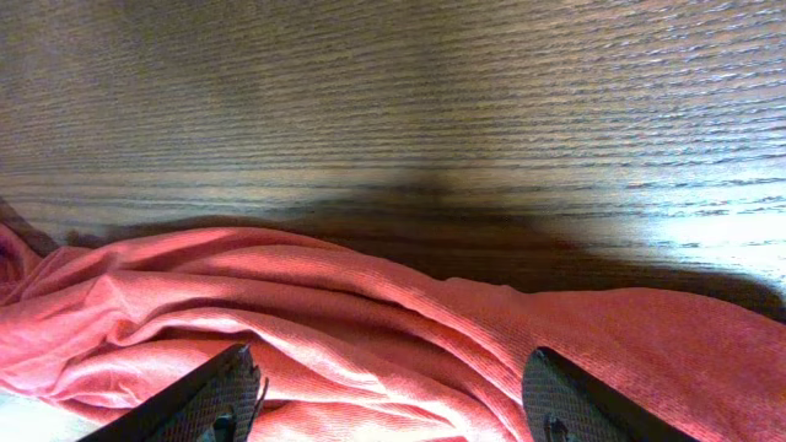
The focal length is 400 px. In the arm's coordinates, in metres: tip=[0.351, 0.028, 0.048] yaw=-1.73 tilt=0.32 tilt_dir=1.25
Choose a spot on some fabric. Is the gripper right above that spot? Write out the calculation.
Fabric: pixel (391, 349)
Going straight down, the gripper lands at: (423, 293)
Gap right in the picture ≈ -0.010 m
Gap up in the picture ≈ -0.022 m
Picture right, in the arm's axes = (cos(yaw), sin(yaw)) = (cos(-1.73), sin(-1.73)) = (-0.159, -0.987)
Picture up, in the arm's axes = (-sin(yaw), cos(yaw)) = (0.987, -0.159)
Move = gap right × picture right + gap up × picture up = -0.010 × (-0.159, -0.987) + (-0.022) × (0.987, -0.159) = (-0.020, 0.013) m
Target = tip + move = (0.351, 0.028) + (-0.020, 0.013) = (0.331, 0.041) m
Length of the move = √((-0.020)² + 0.013²) = 0.024 m
Lined up (within 0.02 m)? 0.024 ≥ 0.02, so no
